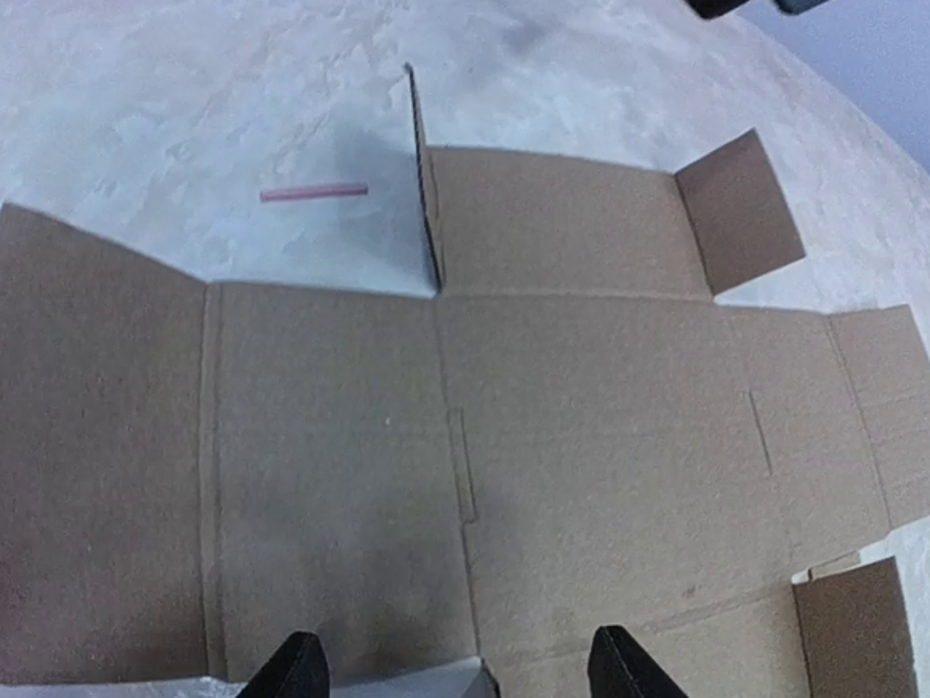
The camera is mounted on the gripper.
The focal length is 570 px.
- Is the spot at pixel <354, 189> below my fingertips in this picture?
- no
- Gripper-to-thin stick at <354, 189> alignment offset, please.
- 0.032 m to the left / 0.064 m up
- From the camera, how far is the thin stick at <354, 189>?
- 0.179 m
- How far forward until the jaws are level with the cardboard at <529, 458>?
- 0.066 m
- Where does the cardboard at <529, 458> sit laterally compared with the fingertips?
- 0.021 m to the right
